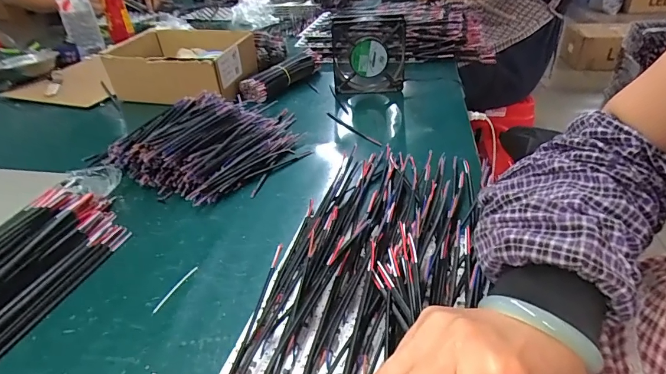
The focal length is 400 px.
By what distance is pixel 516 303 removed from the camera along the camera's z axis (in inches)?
9.15

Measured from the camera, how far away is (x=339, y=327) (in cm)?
30.3

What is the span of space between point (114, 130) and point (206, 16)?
0.98 metres

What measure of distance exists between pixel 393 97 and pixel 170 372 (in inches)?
21.65

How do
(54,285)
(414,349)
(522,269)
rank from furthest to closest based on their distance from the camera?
(54,285)
(522,269)
(414,349)

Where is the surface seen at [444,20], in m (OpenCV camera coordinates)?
(0.230, -0.343, 0.823)

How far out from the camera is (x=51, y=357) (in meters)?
0.30

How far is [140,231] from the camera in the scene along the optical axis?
0.42m

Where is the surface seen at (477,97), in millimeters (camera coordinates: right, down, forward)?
(428, -266, 1176)

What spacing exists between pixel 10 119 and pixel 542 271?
0.91m

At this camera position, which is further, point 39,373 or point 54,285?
point 54,285

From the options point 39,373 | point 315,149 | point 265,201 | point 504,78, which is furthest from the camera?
point 504,78

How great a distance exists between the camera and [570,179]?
30.9 centimetres

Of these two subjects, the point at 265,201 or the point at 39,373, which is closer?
the point at 39,373

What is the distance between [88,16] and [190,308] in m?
1.00

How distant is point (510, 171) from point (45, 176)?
20.36 inches

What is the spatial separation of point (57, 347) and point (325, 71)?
2.131ft

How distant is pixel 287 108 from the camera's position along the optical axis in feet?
2.18

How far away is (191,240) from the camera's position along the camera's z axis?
15.93 inches

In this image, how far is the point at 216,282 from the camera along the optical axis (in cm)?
35.4

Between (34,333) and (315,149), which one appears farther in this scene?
(315,149)

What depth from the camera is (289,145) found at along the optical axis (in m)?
0.55

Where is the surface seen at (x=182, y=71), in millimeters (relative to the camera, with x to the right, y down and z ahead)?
(-253, -195, 668)
